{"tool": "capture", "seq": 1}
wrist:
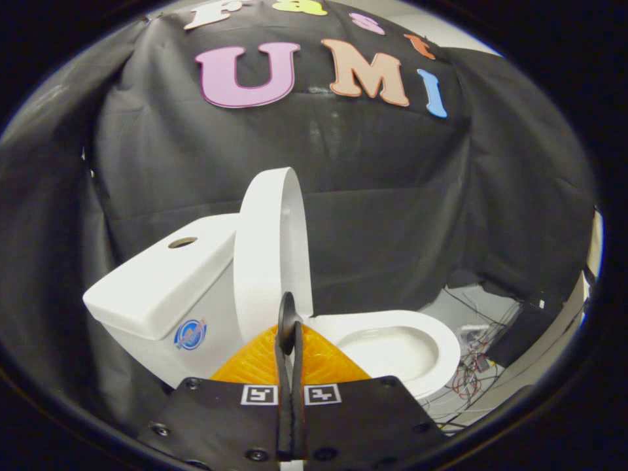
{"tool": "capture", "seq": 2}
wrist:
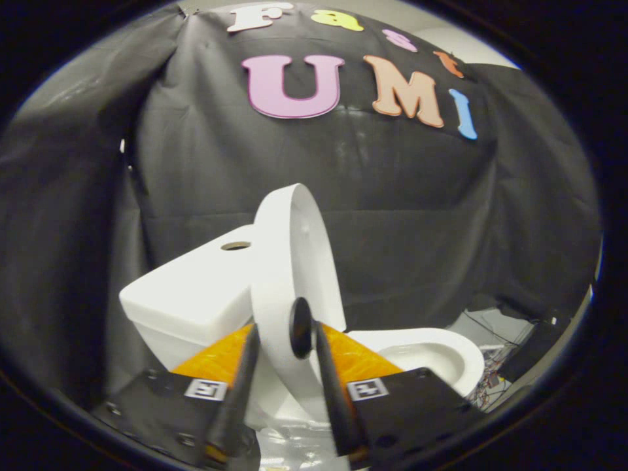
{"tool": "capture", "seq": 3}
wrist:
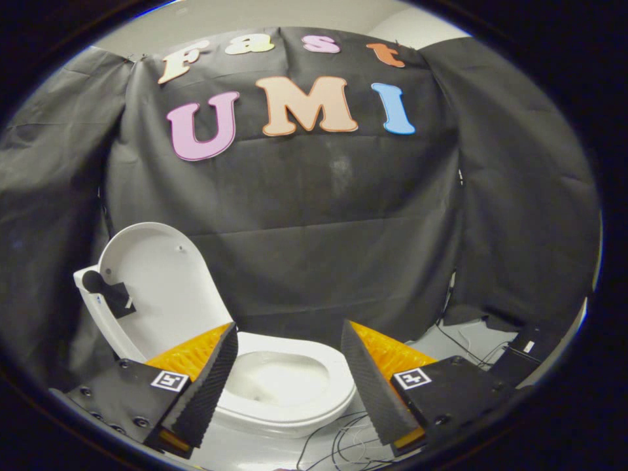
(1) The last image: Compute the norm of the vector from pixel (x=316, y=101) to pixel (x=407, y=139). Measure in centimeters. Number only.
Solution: 42.1
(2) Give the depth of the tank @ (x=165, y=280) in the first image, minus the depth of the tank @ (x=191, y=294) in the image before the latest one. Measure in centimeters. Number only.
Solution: 2.4
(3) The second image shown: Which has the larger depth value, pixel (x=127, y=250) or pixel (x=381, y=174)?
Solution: pixel (x=381, y=174)
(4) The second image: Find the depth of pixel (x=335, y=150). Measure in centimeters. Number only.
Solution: 59.6
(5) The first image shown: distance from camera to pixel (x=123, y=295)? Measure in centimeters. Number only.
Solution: 14.3
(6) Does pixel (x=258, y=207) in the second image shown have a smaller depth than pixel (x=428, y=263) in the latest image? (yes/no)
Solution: Yes.
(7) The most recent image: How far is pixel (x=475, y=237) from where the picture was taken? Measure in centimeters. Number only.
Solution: 93.7
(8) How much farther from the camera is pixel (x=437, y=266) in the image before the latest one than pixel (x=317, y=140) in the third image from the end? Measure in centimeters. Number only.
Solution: 22.9
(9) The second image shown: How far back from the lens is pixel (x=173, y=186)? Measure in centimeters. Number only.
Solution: 47.7
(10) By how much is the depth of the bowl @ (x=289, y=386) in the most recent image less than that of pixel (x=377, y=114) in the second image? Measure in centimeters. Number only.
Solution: 16.8
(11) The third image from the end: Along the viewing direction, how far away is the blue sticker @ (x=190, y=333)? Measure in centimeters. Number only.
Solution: 18.2
